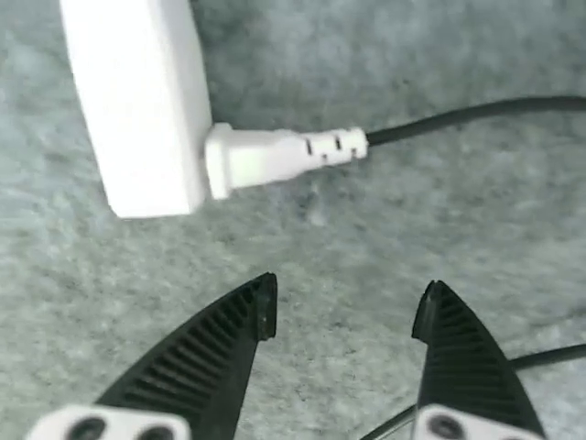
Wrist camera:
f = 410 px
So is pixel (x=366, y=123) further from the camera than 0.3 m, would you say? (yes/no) no
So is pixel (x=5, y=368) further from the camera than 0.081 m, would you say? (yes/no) yes
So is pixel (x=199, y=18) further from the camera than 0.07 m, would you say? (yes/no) yes
